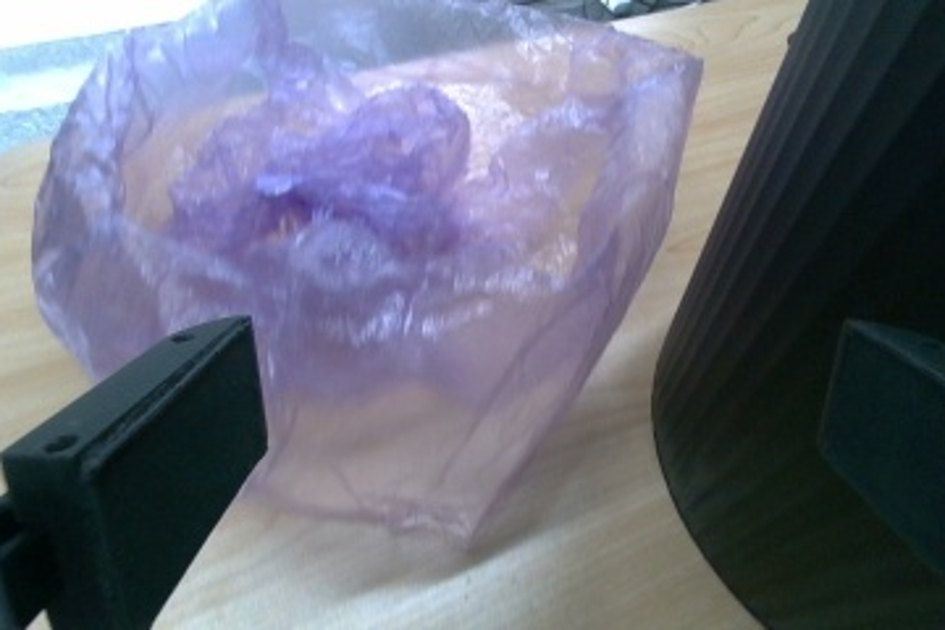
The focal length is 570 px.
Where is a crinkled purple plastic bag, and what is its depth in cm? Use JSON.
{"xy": [374, 171], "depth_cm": 22.7}
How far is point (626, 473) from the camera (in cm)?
22.7
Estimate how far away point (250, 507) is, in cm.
21.2
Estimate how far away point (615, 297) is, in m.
0.182
